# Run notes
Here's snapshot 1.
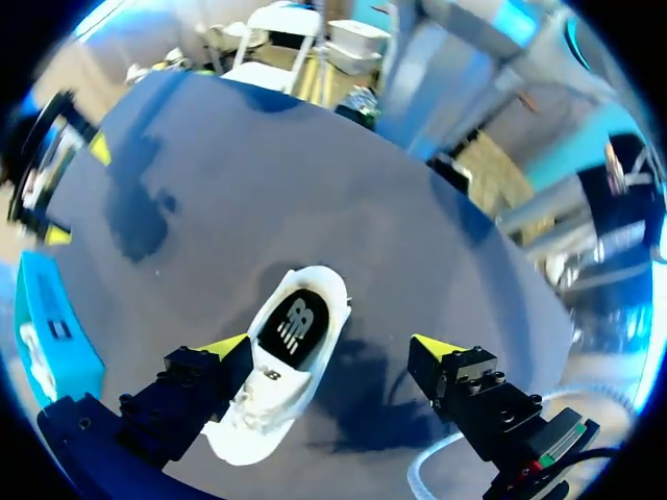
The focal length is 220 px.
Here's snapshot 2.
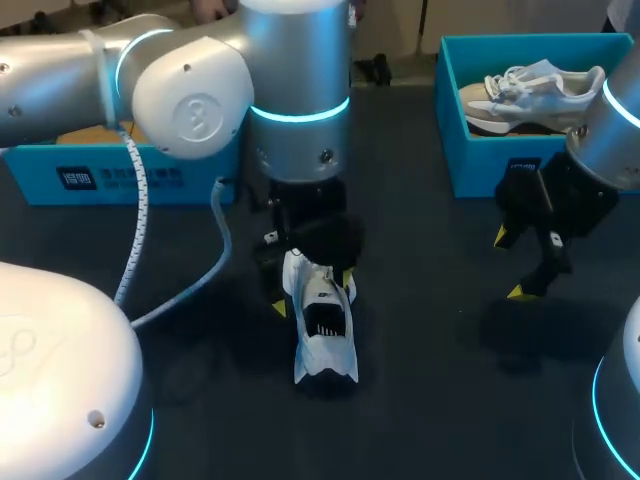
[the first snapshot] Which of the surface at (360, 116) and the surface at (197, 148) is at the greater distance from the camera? surface at (360, 116)
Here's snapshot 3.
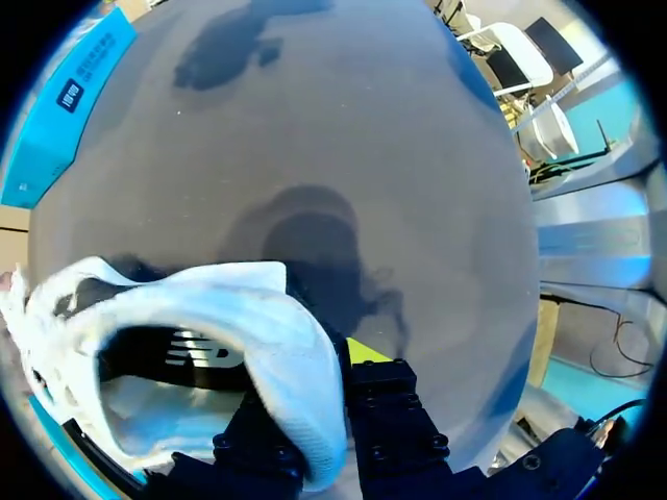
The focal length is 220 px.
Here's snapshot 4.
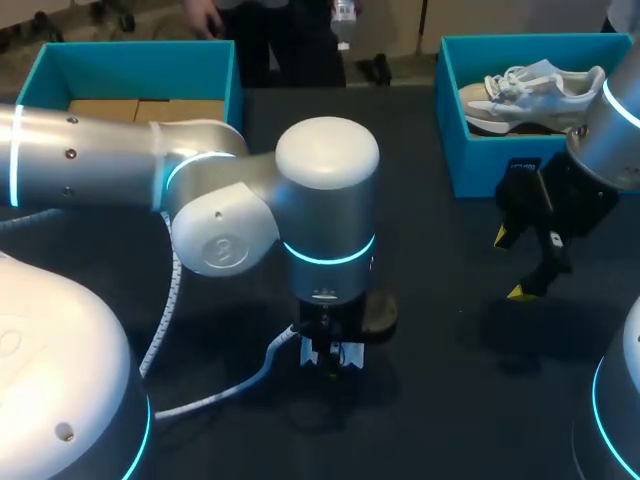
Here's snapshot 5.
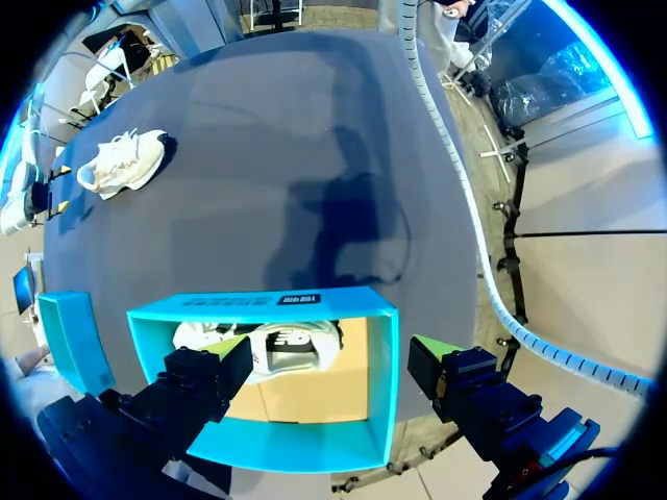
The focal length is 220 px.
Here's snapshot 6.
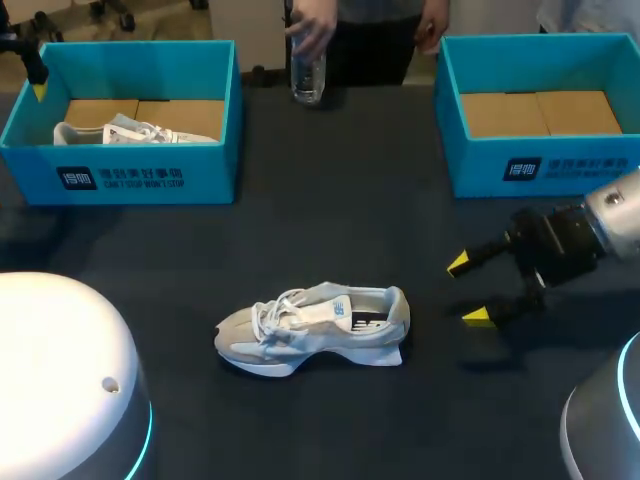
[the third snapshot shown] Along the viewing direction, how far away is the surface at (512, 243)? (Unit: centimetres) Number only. 18.1
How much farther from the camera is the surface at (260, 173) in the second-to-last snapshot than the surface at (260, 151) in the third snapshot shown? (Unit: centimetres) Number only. 19.4
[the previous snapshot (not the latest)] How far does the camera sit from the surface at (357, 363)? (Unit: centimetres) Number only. 36.4
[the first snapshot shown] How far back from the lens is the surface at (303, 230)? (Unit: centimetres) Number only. 29.4
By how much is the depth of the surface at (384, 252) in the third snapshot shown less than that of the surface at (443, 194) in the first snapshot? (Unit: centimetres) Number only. 17.2
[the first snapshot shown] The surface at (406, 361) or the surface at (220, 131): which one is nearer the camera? surface at (406, 361)
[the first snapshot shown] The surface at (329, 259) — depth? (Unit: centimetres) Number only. 29.0
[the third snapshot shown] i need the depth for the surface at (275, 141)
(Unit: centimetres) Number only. 15.8
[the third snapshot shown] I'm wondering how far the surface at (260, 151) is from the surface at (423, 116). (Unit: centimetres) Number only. 15.9
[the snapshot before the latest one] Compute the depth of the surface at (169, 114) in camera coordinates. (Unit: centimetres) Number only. 33.3
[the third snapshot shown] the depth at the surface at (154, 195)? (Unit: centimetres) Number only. 14.6
